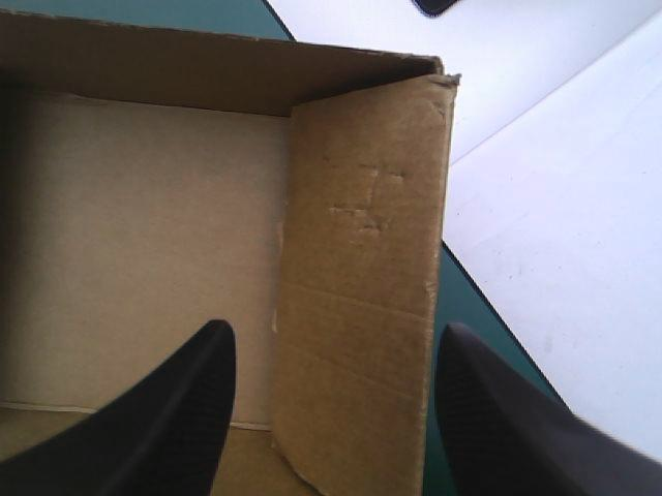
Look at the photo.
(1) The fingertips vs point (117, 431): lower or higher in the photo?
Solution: In the photo, the fingertips appear higher than point (117, 431).
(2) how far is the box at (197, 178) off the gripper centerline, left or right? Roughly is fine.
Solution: About 76 millimeters to the left, I think.
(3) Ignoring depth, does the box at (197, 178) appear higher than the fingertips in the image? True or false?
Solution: True.
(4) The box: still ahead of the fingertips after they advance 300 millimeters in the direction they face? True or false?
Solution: false
